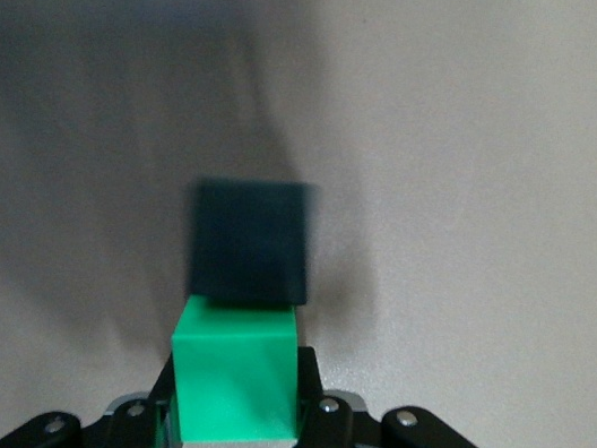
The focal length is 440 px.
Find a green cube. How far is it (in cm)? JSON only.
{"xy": [235, 353], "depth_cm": 12.5}
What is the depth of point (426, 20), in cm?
15.6
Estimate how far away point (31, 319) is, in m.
0.155
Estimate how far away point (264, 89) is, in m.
0.154
